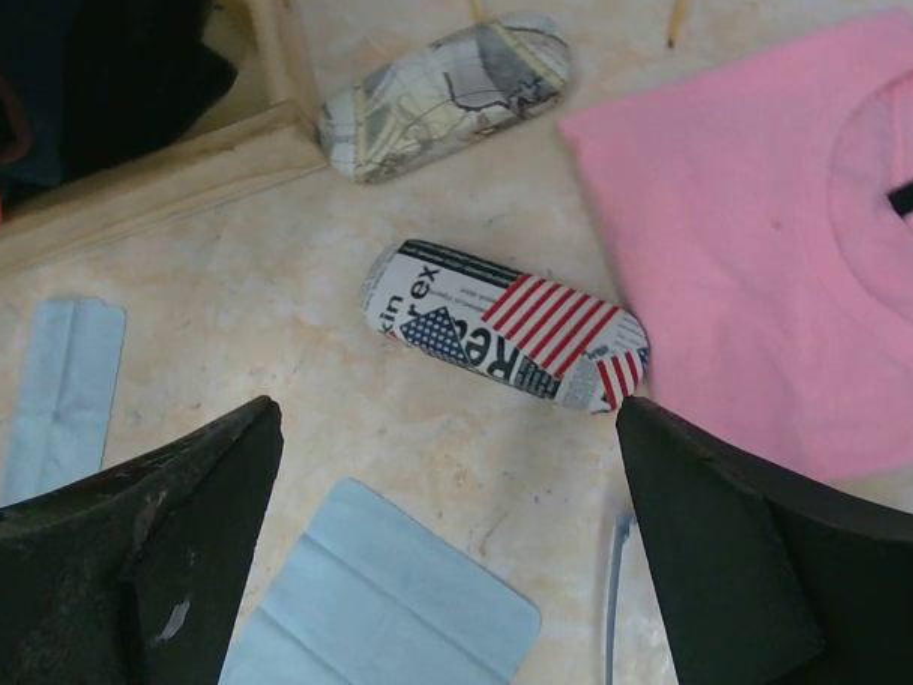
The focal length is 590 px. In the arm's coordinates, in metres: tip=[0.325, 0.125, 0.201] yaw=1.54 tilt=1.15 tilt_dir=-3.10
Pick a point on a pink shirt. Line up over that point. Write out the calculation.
Pink shirt: pixel (790, 301)
Spot straight below the gripper: (509, 455)
Gap right in the picture ~ 0.148 m
Gap up in the picture ~ 0.074 m
Picture right, in the arm's axes = (cos(yaw), sin(yaw)) = (cos(1.54), sin(1.54)) = (0.031, 1.000)
Picture up, in the arm's axes = (-sin(yaw), cos(yaw)) = (-1.000, 0.031)
Move = gap right * picture right + gap up * picture up = 0.148 * (0.031, 1.000) + 0.074 * (-1.000, 0.031) = (-0.069, 0.150) m
New position = tip + move = (0.325, 0.125) + (-0.069, 0.150) = (0.256, 0.275) m
Distance to move = sqrt((-0.069)**2 + 0.150**2) = 0.165 m
Lined up already (within 0.02 m)? 0.165 >= 0.02, so no
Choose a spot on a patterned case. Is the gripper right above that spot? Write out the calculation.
Patterned case: pixel (493, 75)
Spot straight below the gripper: (509, 455)
Gap right in the picture ~ -0.003 m
Gap up in the picture ~ 0.212 m
Picture right, in the arm's axes = (cos(yaw), sin(yaw)) = (cos(1.54), sin(1.54)) = (0.031, 1.000)
Picture up, in the arm's axes = (-sin(yaw), cos(yaw)) = (-1.000, 0.031)
Move = gap right * picture right + gap up * picture up = -0.003 * (0.031, 1.000) + 0.212 * (-1.000, 0.031) = (-0.212, 0.004) m
New position = tip + move = (0.325, 0.125) + (-0.212, 0.004) = (0.113, 0.129) m
Distance to move = sqrt((-0.212)**2 + 0.004**2) = 0.212 m
Lined up (within 0.02 m)? 0.212 >= 0.02, so no
